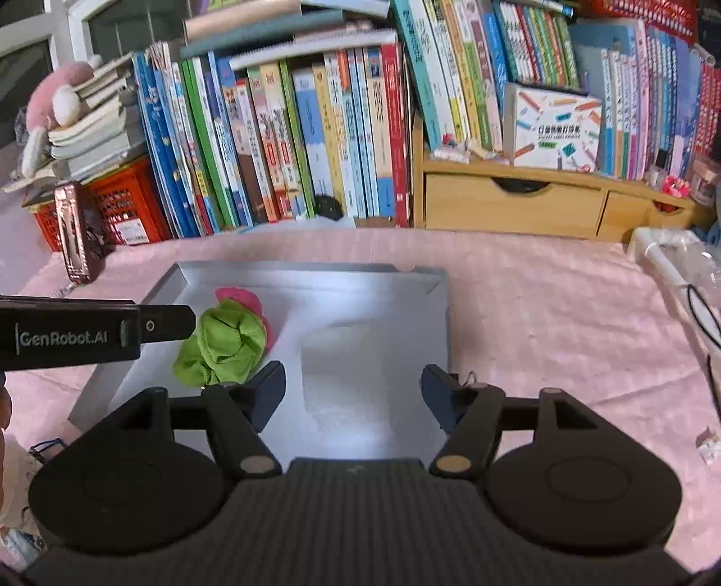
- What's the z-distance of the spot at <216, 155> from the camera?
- 40.7 centimetres
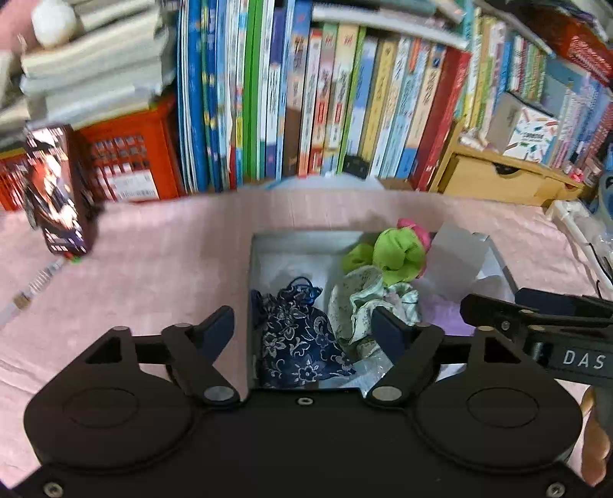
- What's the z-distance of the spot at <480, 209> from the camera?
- 40.4 centimetres
